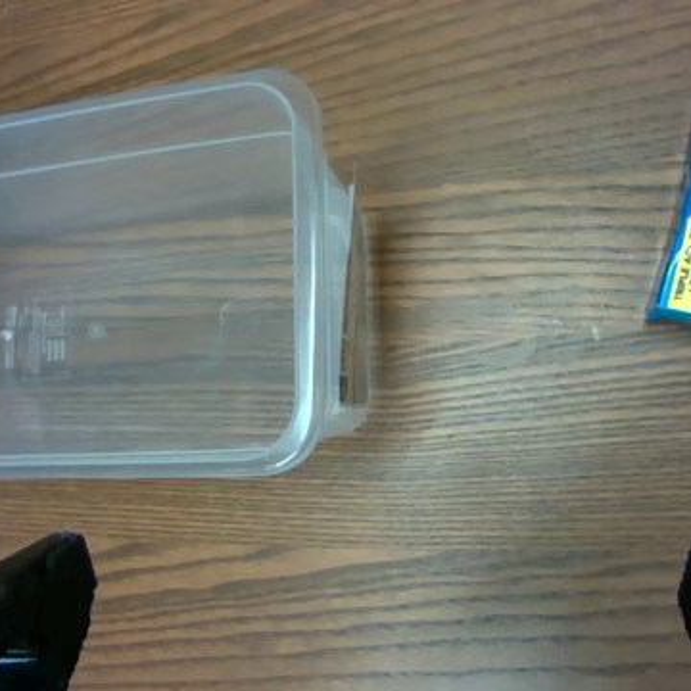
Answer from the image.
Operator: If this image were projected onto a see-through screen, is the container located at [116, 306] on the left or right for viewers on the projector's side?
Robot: Left
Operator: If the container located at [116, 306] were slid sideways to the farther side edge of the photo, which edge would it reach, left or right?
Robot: Right
